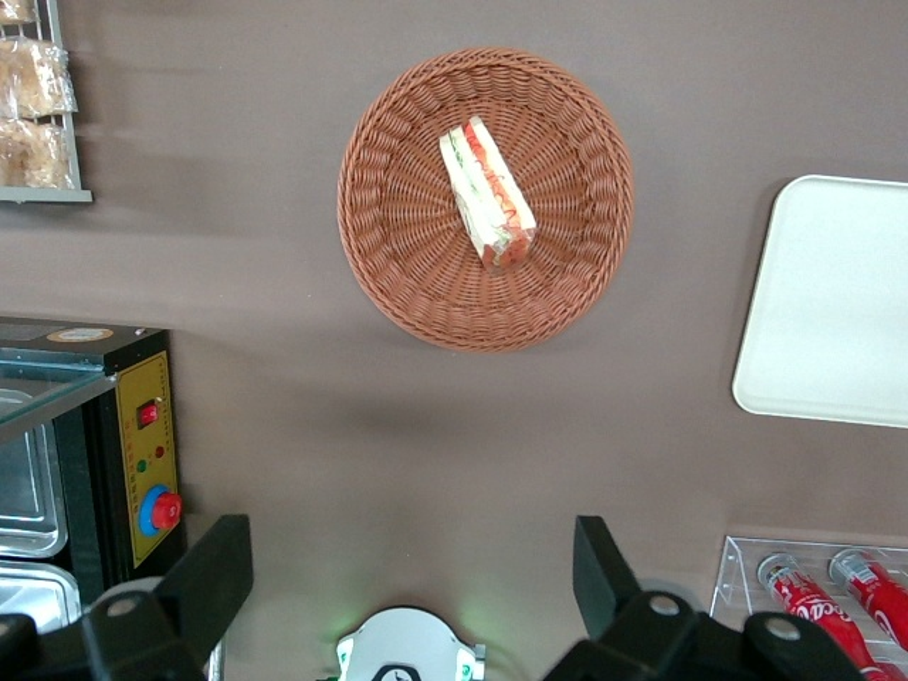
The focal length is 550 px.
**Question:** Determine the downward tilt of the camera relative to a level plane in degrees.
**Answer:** 75°

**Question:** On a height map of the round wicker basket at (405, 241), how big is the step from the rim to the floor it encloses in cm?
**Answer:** 4.4 centimeters

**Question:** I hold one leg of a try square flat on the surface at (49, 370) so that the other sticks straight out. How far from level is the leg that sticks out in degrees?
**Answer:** 53°

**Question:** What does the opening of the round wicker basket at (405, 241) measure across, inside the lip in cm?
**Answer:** 27.5 centimeters

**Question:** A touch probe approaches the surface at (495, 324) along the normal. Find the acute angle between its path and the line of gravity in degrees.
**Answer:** 46°

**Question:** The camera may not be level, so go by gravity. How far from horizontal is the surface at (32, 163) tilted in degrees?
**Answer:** 13°

